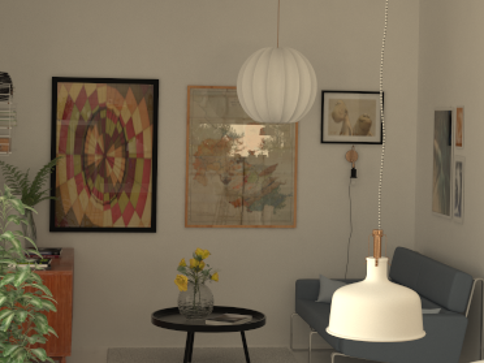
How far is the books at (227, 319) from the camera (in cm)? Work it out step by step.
Edge pixels: (206, 318), (252, 318)
Real size ~ 30.8 cm
Apparent size = 252 - 206 = 46 px
Focal length ~ 1150 px
Distance from the camera = focal length * real size / apparent size = 1150 * 30.8 / 46 = 770.0 cm
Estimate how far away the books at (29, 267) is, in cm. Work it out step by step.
Edge pixels: (8, 266), (51, 268)
Real size ~ 27.3 cm
Apparent size = sqrt((51 - 8)**2 + (268 - 266)**2) = 43 px
Distance from the camera = focal length * real size / apparent size = 1150 * 27.3 / 43 = 730.1 cm
